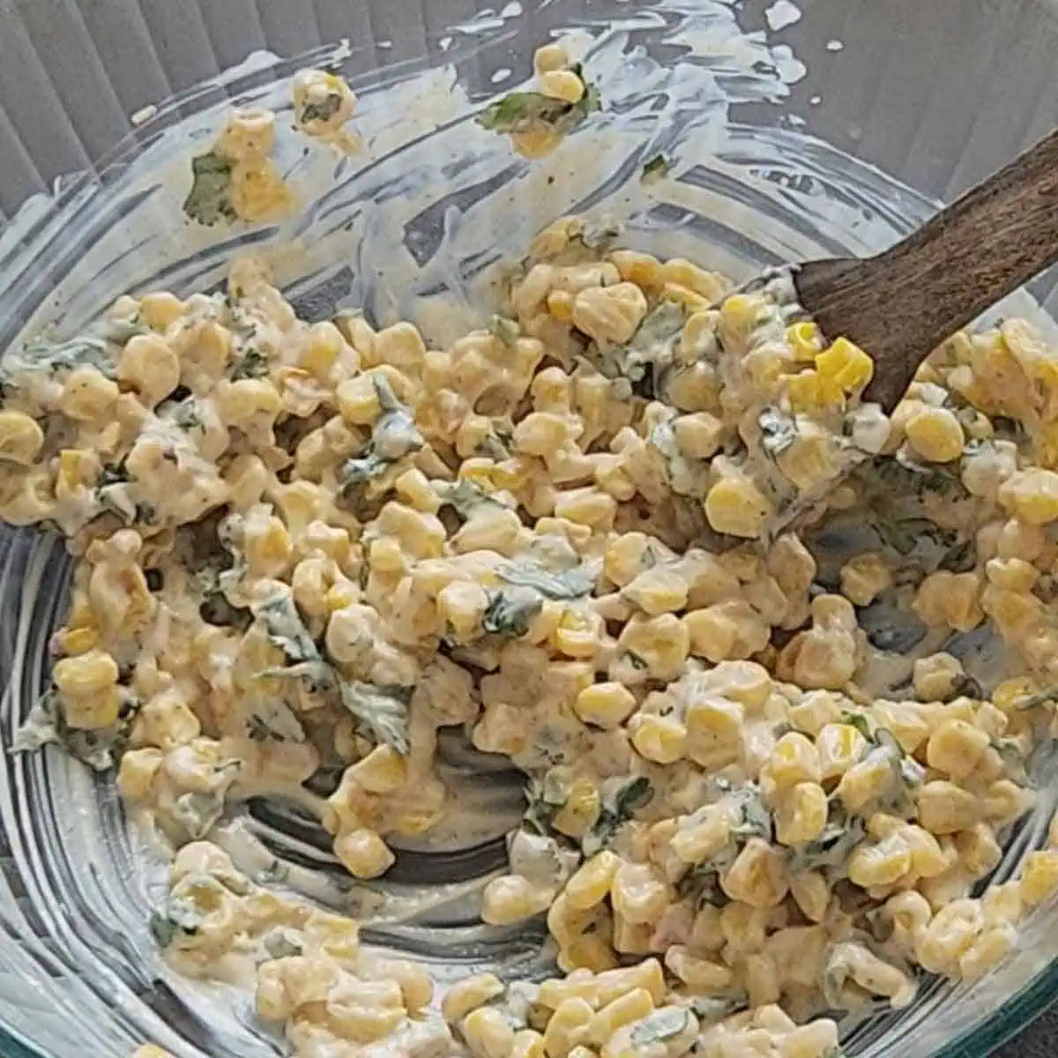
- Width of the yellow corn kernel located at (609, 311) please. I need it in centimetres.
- ~0.8 centimetres
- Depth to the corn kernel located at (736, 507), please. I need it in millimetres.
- ~375 millimetres
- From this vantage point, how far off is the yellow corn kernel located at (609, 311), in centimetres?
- ~39.6 centimetres
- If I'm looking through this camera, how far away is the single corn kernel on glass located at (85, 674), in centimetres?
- ~38.2 centimetres
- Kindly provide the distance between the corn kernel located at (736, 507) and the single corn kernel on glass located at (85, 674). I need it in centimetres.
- ~9.3 centimetres
